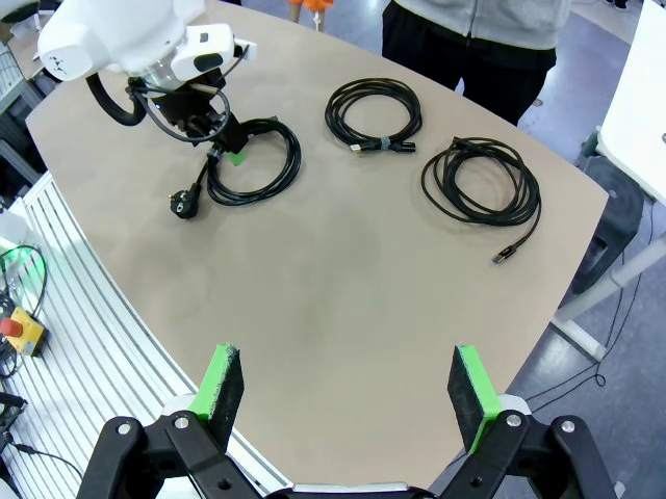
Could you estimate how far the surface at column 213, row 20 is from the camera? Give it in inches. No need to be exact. 30 inches
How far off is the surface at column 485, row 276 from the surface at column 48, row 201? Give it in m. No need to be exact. 1.02 metres
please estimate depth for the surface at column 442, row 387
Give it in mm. 402 millimetres
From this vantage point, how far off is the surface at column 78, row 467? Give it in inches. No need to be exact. 20 inches
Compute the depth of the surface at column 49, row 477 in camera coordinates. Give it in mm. 508 millimetres
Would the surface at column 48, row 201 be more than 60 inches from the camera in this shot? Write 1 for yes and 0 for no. 0
